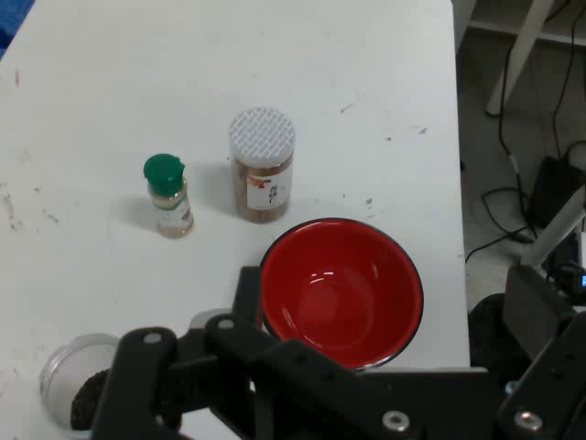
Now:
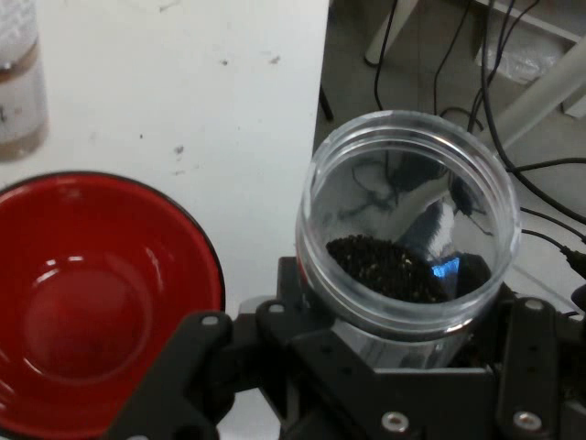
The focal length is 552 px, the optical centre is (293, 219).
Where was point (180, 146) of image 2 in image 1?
[369, 198]
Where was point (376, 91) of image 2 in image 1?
[501, 138]
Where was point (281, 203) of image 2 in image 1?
[444, 228]
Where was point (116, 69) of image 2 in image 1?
[321, 156]
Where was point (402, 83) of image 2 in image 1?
[524, 128]
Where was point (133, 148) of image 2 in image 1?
[340, 204]
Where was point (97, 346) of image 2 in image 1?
[343, 326]
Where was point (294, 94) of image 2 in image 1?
[441, 153]
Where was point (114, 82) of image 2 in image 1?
[321, 164]
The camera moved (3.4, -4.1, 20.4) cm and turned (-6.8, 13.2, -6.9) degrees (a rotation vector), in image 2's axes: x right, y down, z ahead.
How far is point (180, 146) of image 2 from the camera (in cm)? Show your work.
Match in image 1: (369, 198)
Lens distortion: small
Corrected for the turn = (369, 198) rotated by (6.8, -13.2, 6.9) degrees = (247, 134)
Parallax in x = 247 − 180 = 67 px
Pixels from centre = 247 − 293 = -46 px
Depth = (focal length × move right − pixels from centre × move ahead) / parallax = (552 × 3.4 − (-46) × 20.4) / 67 = (1876.8 − (-938.4)) / 67 = 2815.2 / 67 = 42.0 cm
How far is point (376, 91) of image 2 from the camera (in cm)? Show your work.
Match in image 1: (501, 138)
Lens distortion: small
Corrected for the turn = (501, 138) rotated by (6.8, -13.2, 6.9) degrees = (380, 94)
Parallax in x = 380 − 376 = 4 px, too small to triangulate
Depth ≈ 122.2 cm
